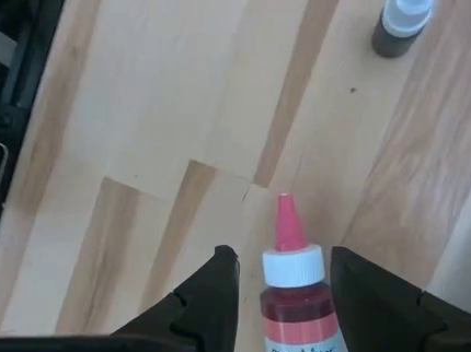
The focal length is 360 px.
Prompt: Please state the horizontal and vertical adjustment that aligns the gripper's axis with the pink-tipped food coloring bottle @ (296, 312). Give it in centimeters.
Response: Right 0.7 cm, then down 3.2 cm

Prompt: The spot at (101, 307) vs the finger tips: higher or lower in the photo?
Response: Lower

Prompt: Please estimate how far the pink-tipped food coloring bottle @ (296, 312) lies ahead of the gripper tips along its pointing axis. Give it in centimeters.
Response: ~1.6 cm

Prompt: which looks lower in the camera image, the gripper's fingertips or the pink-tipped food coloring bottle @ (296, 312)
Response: The pink-tipped food coloring bottle @ (296, 312)

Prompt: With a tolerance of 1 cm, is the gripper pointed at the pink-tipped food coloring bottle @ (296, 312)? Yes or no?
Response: No

